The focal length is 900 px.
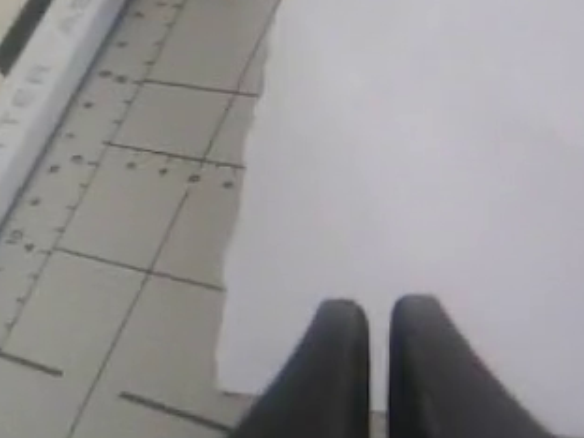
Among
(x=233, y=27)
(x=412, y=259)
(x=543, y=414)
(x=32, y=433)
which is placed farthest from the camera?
(x=233, y=27)

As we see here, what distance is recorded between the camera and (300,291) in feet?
0.644

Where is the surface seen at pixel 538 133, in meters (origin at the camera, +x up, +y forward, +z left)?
(0.018, 0.188, -0.053)

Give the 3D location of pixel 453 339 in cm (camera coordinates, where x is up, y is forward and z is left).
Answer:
(-1.4, 10.3, -1.8)

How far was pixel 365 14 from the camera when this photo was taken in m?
0.224

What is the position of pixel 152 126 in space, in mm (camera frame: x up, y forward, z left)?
(24, 237, 36)

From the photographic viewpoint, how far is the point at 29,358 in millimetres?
219

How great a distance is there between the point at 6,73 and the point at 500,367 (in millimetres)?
180

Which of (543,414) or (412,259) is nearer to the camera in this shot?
(543,414)

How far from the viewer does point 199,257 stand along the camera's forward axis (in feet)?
0.695

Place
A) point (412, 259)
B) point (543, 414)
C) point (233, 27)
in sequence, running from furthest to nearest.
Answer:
point (233, 27), point (412, 259), point (543, 414)

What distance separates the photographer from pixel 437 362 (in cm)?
9.6

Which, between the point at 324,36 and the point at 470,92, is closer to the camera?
the point at 470,92

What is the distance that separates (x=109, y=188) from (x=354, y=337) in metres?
0.141

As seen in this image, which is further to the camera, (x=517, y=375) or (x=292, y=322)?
(x=292, y=322)

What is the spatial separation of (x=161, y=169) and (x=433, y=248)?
0.252 ft

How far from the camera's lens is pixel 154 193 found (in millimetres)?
226

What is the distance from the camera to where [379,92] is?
8.30 inches

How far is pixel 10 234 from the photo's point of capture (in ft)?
0.784

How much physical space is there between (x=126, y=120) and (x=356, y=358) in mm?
157

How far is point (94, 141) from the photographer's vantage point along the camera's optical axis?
0.795 feet

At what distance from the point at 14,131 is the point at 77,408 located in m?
0.079

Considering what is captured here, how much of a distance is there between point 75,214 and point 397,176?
0.085 metres
